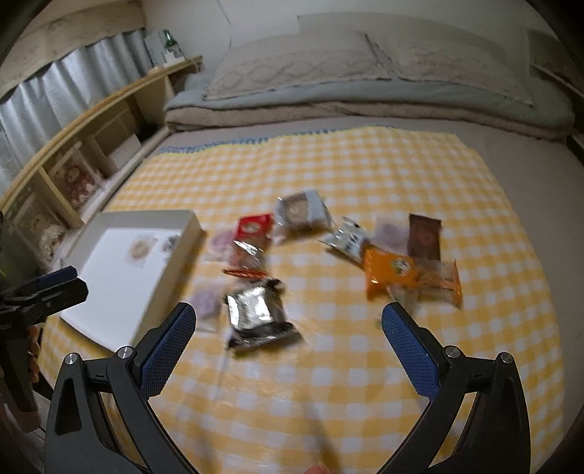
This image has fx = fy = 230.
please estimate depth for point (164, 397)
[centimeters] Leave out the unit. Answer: 19.7
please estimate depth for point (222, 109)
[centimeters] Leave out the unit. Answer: 68.5
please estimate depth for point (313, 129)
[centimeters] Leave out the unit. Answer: 59.4
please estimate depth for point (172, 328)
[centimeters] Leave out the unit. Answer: 8.4
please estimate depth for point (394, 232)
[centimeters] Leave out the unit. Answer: 28.7
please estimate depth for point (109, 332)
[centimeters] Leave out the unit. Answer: 25.8
